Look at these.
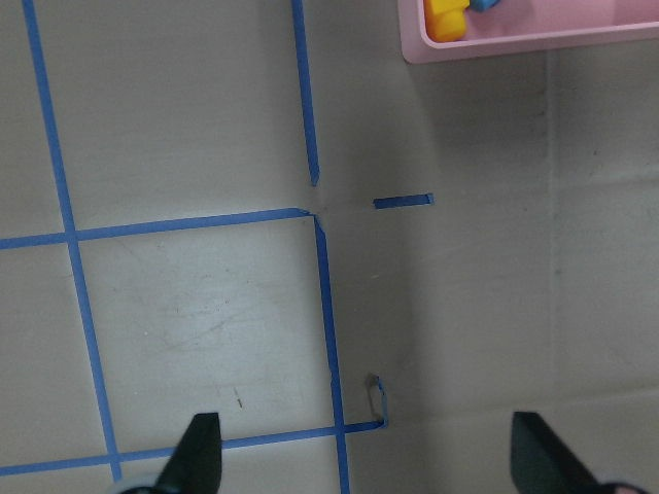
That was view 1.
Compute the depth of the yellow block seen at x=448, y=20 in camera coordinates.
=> Around 0.395 m.
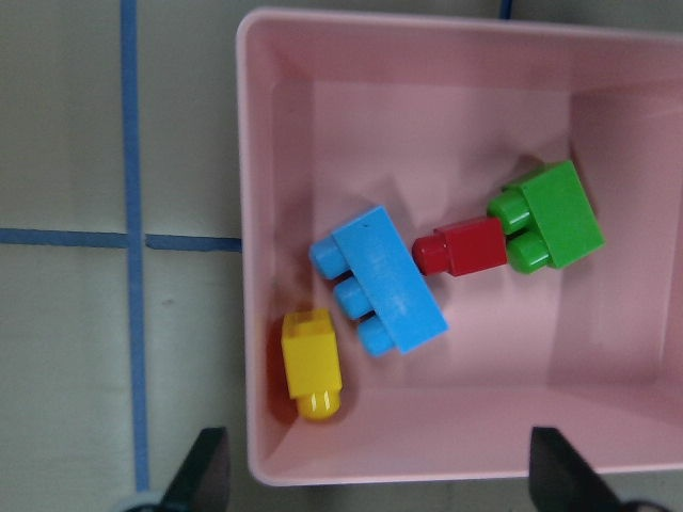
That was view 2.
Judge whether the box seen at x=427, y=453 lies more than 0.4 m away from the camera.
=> No.
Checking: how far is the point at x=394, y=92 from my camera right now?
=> Around 0.334 m.
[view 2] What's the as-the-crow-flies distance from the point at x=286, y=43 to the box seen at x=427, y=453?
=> Around 0.243 m.
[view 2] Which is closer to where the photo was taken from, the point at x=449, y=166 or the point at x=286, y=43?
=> The point at x=286, y=43.
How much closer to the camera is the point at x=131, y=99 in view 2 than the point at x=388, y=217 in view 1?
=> 0.161 m.
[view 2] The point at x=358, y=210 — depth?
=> Around 0.343 m.
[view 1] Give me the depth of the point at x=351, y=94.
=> Around 0.458 m.
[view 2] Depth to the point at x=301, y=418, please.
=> Around 0.322 m.
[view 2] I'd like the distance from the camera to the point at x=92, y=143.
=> Around 0.322 m.
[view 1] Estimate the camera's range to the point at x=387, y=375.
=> Around 0.510 m.
